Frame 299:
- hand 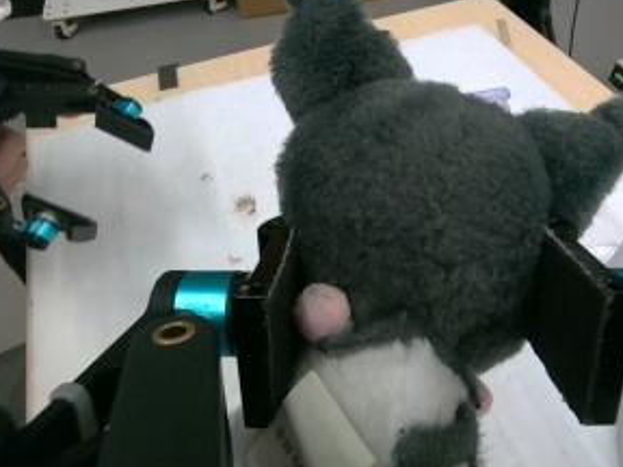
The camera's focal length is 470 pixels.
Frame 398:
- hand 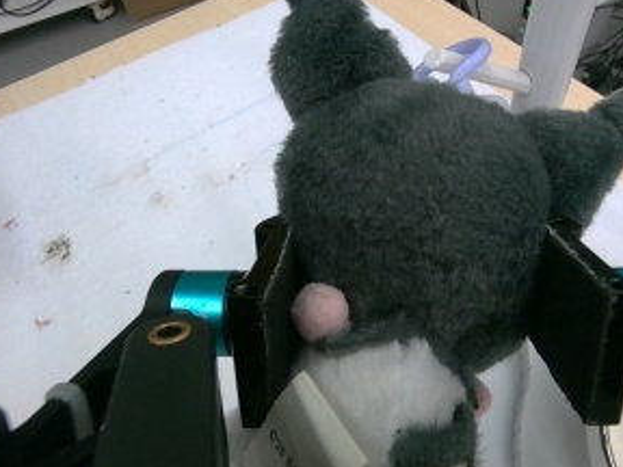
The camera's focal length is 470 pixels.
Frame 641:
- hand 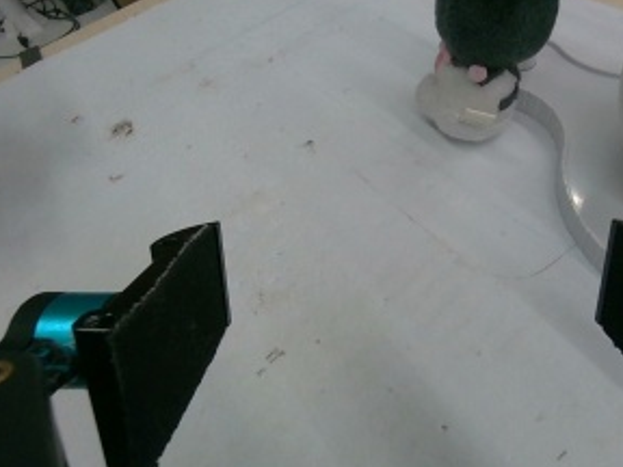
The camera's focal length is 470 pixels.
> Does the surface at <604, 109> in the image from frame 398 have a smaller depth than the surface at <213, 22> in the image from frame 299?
yes
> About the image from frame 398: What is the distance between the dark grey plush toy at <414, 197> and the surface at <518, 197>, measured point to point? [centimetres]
1.7
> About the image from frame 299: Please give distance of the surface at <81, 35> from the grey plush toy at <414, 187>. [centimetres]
206.6
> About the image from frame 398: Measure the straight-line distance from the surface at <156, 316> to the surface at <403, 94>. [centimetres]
5.3
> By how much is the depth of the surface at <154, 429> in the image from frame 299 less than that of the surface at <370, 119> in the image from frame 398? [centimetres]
2.2
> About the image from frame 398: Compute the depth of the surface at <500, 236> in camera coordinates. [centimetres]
7.0
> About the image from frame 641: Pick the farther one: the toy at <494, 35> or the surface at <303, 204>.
surface at <303, 204>
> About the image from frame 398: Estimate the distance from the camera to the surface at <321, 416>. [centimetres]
6.9
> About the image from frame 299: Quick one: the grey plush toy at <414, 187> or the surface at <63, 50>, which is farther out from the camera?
surface at <63, 50>
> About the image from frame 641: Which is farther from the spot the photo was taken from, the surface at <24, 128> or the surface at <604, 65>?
surface at <24, 128>
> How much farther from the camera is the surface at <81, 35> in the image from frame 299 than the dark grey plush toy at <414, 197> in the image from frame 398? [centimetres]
173.9
